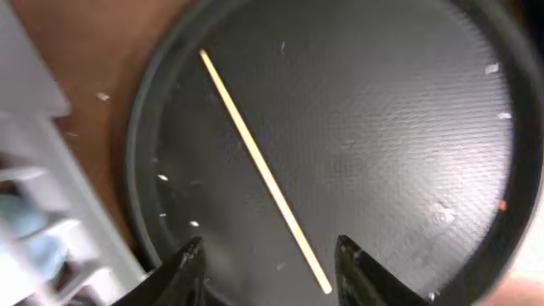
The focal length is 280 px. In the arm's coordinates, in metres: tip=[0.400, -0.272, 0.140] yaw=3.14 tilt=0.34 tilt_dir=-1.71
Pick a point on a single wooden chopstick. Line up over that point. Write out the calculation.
Single wooden chopstick: at (264, 171)
Spot straight below the gripper: (263, 171)
Offset right in the picture: about 0.001 m
Offset up in the picture: about 0.000 m
Picture right, in the arm's axes = (cos(yaw), sin(yaw)) = (cos(3.14), sin(3.14)) = (-1.000, 0.002)
Picture up, in the arm's axes = (-sin(yaw), cos(yaw)) = (-0.002, -1.000)
Move = offset right * picture right + offset up * picture up = 0.001 * (-1.000, 0.002) + 0.000 * (-0.002, -1.000) = (-0.001, 0.000) m
Goal = tip + move = (0.400, -0.272) + (-0.001, 0.000) = (0.399, -0.272) m
Length of the move = sqrt((-0.001)^2 + 0.000^2) = 0.001 m
Lined up to begin with (within 0.02 m)? 0.001 < 0.02, so yes
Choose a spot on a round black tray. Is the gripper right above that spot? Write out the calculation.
Round black tray: at (408, 127)
Spot straight below the gripper: (263, 171)
Offset right in the picture: about 0.129 m
Offset up in the picture: about 0.039 m
Picture right, in the arm's axes = (cos(yaw), sin(yaw)) = (cos(3.14), sin(3.14)) = (-1.000, 0.002)
Picture up, in the arm's axes = (-sin(yaw), cos(yaw)) = (-0.002, -1.000)
Move = offset right * picture right + offset up * picture up = 0.129 * (-1.000, 0.002) + 0.039 * (-0.002, -1.000) = (-0.129, -0.039) m
Goal = tip + move = (0.400, -0.272) + (-0.129, -0.039) = (0.271, -0.311) m
Length of the move = sqrt((-0.129)^2 + (-0.039)^2) = 0.135 m
Lined up (within 0.02 m)? 0.135 >= 0.02, so no
